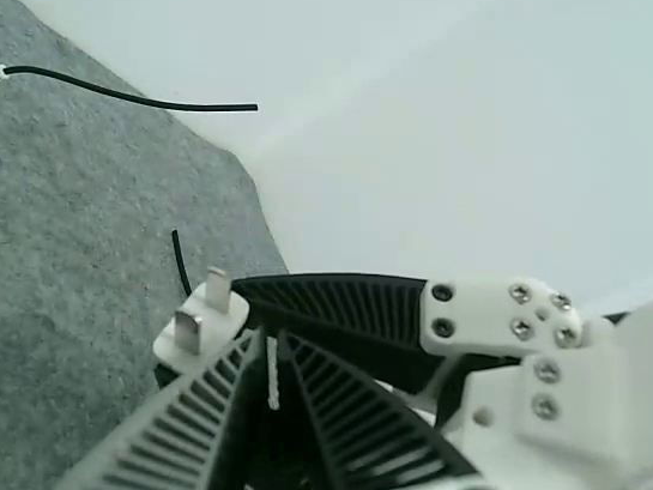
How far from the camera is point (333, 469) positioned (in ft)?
0.276

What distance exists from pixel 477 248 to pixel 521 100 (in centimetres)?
17.8

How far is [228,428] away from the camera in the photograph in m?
0.093

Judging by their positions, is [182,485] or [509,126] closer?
[182,485]

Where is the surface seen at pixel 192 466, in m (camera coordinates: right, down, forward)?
(-0.021, 0.034, 0.083)

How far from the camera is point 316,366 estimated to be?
0.372ft

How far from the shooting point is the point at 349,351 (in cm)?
15.9

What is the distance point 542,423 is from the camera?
4.77 inches

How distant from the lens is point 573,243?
622 mm

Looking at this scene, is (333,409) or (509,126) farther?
(509,126)

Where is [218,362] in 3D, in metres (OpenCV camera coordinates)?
(-0.022, 0.024, 0.111)

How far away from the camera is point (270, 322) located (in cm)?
16.7

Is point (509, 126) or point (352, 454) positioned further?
point (509, 126)

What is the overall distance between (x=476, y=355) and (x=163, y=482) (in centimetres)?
9.0

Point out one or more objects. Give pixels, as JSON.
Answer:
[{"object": "white block", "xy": [193, 324]}]

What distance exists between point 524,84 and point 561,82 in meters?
0.039

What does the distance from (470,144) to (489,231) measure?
107 mm

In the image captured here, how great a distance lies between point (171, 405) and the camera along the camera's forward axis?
95 millimetres
